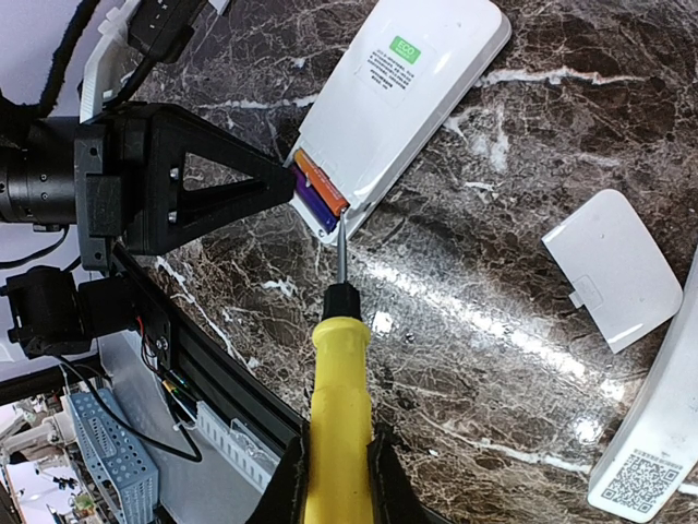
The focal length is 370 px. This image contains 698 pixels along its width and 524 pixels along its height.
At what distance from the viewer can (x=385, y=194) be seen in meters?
0.169

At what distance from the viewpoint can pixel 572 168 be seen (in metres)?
0.121

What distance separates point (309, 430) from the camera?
9.0 cm

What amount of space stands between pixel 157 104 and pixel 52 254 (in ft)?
1.564

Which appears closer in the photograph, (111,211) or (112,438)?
(111,211)

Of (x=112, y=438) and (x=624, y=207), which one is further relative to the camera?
(x=112, y=438)

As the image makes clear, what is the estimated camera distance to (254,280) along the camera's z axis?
24.6 centimetres

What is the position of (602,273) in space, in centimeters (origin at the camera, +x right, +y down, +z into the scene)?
(9.5, 0.4, 11.2)

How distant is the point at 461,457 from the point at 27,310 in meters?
0.367

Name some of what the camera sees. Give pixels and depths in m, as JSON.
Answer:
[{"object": "remote", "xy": [414, 76], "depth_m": 0.136}, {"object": "batteries", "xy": [319, 188], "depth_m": 0.180}, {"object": "screwdriver", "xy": [338, 404], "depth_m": 0.094}]

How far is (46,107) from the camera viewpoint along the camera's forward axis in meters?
0.115

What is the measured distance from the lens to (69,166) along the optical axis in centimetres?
13.5

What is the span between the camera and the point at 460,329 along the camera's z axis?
6.38 inches

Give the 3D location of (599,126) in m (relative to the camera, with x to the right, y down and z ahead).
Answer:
(0.098, -0.051, 0.111)

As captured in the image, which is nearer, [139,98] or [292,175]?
[292,175]

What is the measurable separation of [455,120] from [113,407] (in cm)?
67.0

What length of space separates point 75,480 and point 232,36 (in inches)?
139.53

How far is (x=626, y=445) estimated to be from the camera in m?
0.101
